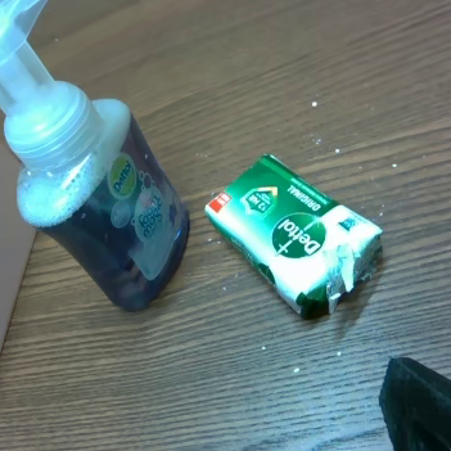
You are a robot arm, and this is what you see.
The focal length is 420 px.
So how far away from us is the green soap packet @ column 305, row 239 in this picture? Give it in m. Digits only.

0.209

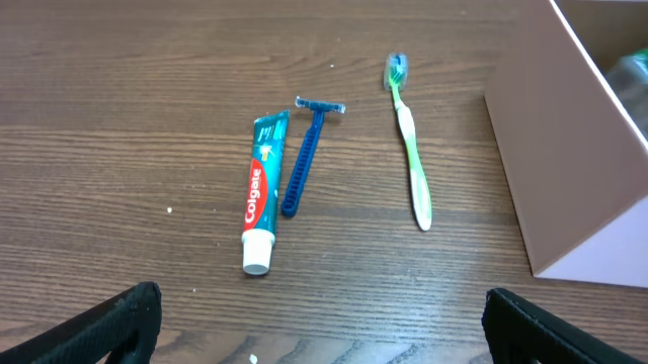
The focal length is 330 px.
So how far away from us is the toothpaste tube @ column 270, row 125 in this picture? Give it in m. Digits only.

0.268

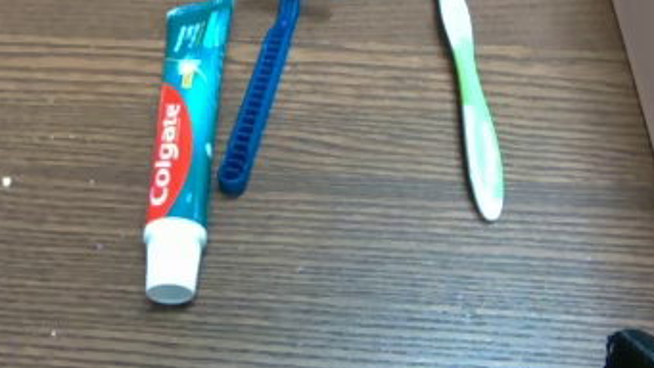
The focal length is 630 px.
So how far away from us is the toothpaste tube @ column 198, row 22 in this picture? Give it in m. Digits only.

0.268

